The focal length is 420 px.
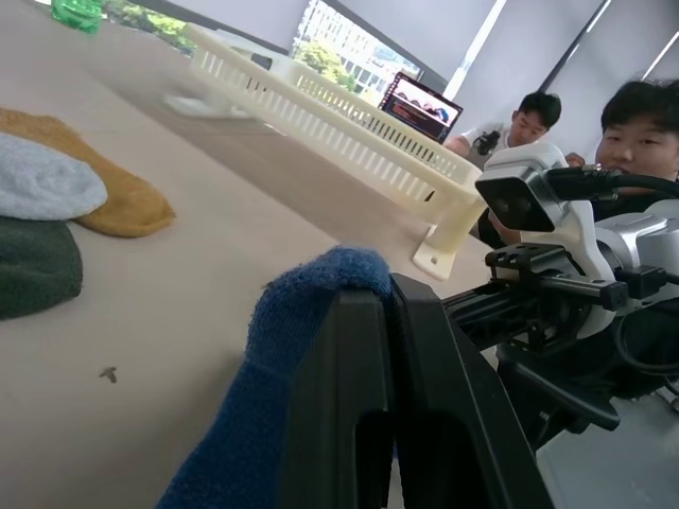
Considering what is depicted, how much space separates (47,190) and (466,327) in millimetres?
233

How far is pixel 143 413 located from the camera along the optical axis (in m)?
0.16

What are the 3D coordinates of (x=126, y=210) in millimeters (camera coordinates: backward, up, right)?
(-260, 29, -133)

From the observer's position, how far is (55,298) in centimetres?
18.2

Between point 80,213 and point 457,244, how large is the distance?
1.217ft

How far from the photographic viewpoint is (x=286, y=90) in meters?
0.38

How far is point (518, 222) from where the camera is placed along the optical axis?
223mm

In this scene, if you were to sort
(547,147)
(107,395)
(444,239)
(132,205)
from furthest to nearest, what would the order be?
1. (444,239)
2. (132,205)
3. (547,147)
4. (107,395)

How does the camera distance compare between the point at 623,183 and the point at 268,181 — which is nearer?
the point at 623,183

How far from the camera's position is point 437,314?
7.7 centimetres

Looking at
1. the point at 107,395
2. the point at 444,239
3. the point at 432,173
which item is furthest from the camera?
the point at 444,239

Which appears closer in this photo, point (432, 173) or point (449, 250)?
point (432, 173)

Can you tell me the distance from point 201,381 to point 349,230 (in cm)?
26.3

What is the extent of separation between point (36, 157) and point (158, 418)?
0.585 feet

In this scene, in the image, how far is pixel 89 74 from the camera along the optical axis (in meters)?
0.43

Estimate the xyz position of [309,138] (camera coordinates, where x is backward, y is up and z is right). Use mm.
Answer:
(-396, 112, -30)

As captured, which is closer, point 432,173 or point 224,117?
point 432,173

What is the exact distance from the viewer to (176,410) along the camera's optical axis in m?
0.17

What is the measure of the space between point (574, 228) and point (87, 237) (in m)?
0.26

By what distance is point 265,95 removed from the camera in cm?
39.1

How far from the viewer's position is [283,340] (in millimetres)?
110

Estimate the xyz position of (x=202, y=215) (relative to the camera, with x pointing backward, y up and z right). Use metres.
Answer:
(-0.310, 0.031, -0.102)

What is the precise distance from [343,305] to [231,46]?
442 millimetres
